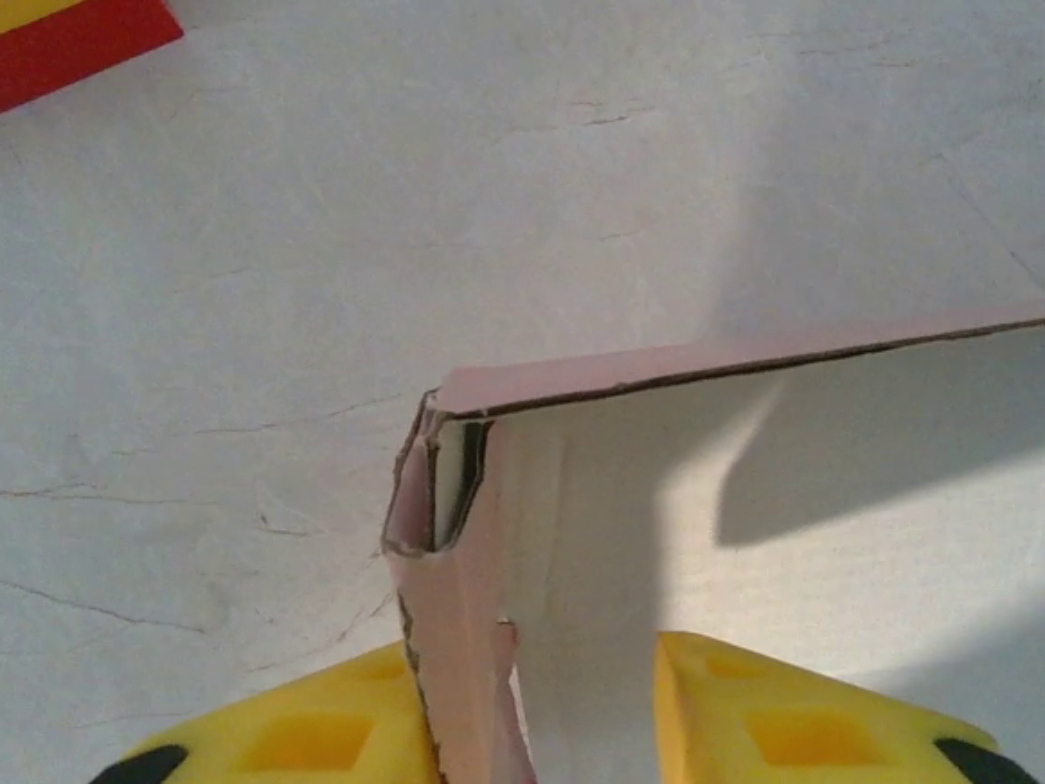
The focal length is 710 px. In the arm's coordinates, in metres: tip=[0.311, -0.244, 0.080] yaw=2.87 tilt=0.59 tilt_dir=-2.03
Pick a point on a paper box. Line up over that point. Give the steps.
Paper box: pixel (864, 500)
Where the gripper would land: (522, 604)
Error right in the image ~ 0.078 m
Error up in the image ~ 0.021 m
Image right, in the arm's axes = (cos(yaw), sin(yaw)) = (cos(2.87), sin(2.87)) = (-0.963, 0.268)
Image up, in the arm's axes = (-sin(yaw), cos(yaw)) = (-0.268, -0.963)
Move = error right * image right + error up * image up = 0.078 * (-0.963, 0.268) + 0.021 * (-0.268, -0.963) = (-0.081, 0.001) m
Goal = tip + move = (0.311, -0.244) + (-0.081, 0.001) = (0.230, -0.243) m
Distance to move = sqrt((-0.081)**2 + 0.001**2) = 0.081 m
Lined up already (within 0.02 m)? 0.081 >= 0.02, so no
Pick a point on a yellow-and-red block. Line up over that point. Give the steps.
Yellow-and-red block: pixel (62, 26)
Where the gripper would land: (522, 604)
Error right in the image ~ -0.091 m
Error up in the image ~ 0.116 m
Image right, in the arm's axes = (cos(yaw), sin(yaw)) = (cos(2.87), sin(2.87)) = (-0.963, 0.268)
Image up, in the arm's axes = (-sin(yaw), cos(yaw)) = (-0.268, -0.963)
Move = error right * image right + error up * image up = -0.091 * (-0.963, 0.268) + 0.116 * (-0.268, -0.963) = (0.057, -0.136) m
Goal = tip + move = (0.311, -0.244) + (0.057, -0.136) = (0.368, -0.380) m
Distance to move = sqrt(0.057**2 + (-0.136)**2) = 0.147 m
Lined up already (within 0.02 m)? 0.147 >= 0.02, so no
